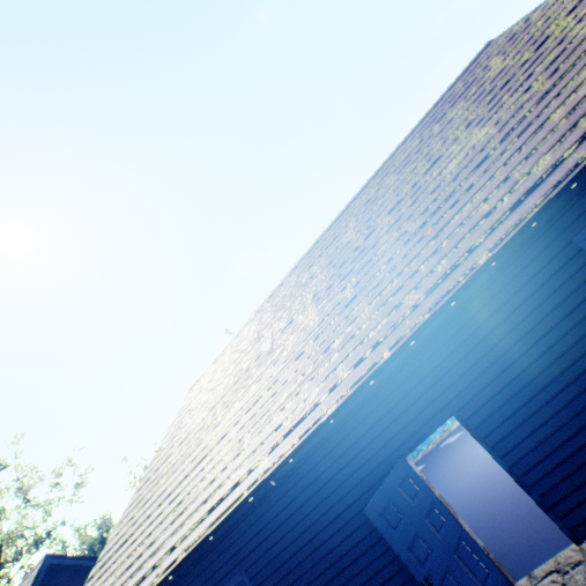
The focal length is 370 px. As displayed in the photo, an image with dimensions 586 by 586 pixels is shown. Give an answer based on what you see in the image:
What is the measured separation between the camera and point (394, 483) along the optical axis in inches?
224

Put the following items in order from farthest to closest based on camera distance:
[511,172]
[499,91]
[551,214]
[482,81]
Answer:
1. [482,81]
2. [499,91]
3. [511,172]
4. [551,214]

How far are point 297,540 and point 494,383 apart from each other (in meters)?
4.47

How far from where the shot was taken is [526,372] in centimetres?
519

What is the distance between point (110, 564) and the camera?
429 inches

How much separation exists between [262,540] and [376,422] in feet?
10.7

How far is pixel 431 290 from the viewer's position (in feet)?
19.1

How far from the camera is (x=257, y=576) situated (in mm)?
7344

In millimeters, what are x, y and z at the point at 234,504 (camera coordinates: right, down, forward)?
(-1047, 3873, 7285)

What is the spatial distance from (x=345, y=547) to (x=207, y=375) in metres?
8.29

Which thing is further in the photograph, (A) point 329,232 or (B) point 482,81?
(A) point 329,232

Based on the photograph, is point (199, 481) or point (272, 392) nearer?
point (272, 392)

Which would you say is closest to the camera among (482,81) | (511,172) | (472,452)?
(511,172)

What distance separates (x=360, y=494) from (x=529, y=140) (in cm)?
661

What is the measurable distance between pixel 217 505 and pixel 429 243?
6557mm

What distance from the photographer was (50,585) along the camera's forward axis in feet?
59.7

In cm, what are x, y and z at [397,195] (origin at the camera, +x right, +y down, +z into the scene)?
(264, -246, 894)

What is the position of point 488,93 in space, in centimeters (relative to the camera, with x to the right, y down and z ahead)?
(456, -468, 794)

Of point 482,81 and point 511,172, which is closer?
point 511,172

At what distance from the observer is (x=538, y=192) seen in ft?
16.4

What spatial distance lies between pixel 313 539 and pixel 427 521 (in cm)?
226

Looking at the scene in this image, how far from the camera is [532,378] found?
516 centimetres

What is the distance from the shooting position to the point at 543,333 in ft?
16.6
